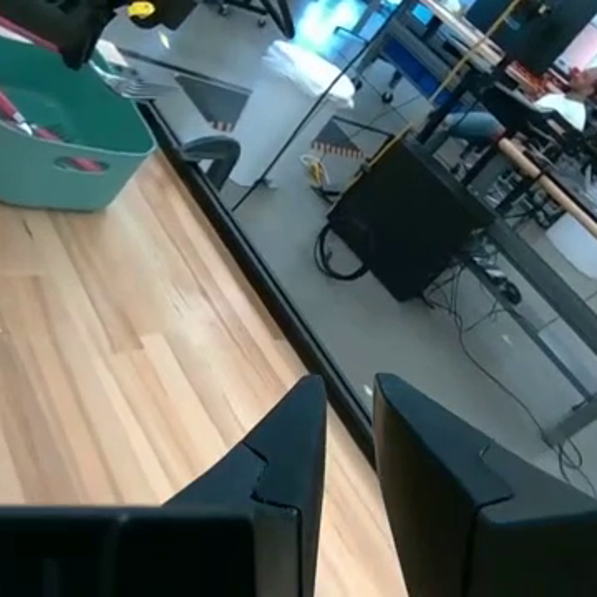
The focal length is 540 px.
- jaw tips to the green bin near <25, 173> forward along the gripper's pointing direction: 0.33 metres
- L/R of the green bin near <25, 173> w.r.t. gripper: Left
